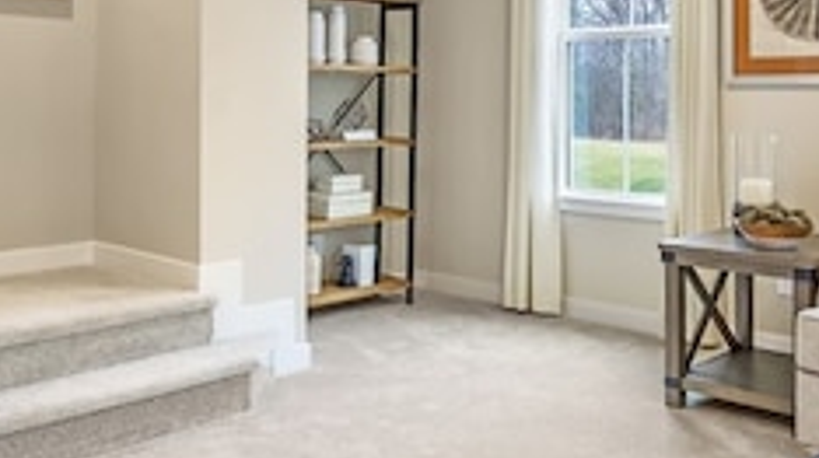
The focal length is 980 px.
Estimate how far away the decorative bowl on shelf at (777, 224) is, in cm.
382.8
